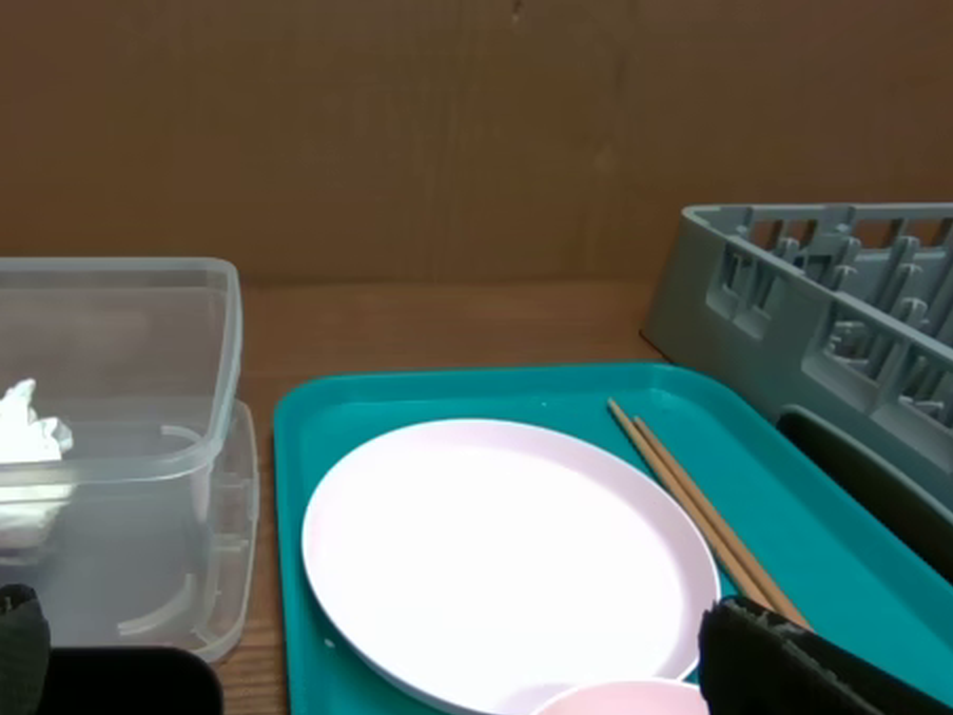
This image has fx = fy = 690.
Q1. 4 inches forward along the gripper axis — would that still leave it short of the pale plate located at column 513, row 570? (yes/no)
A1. Yes.

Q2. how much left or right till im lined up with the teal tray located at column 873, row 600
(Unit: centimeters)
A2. For the teal tray located at column 873, row 600: 23.5 centimeters right.

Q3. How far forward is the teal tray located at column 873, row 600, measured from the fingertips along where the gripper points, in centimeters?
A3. Around 17.2 centimeters forward.

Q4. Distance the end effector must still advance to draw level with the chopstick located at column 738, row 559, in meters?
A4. Still 0.192 meters.

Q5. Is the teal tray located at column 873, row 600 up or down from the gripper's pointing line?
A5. In the gripper frame, the vertical direction toward the teal tray located at column 873, row 600 is down.

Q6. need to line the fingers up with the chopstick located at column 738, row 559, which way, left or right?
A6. Confirmed: right.

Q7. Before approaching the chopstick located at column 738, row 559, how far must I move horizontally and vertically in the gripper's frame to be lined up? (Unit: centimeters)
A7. In the gripper's own frame, pointing the fingers straight at the chopstick located at column 738, row 559 calls for a shift of 17.8 centimeters right and 15.4 centimeters down.

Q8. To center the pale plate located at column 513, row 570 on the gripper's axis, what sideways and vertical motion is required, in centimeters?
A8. The in-plane displacement from the gripper axis to the pale plate located at column 513, row 570 amounts to 6.4 centimeters right and 14.9 centimeters down.

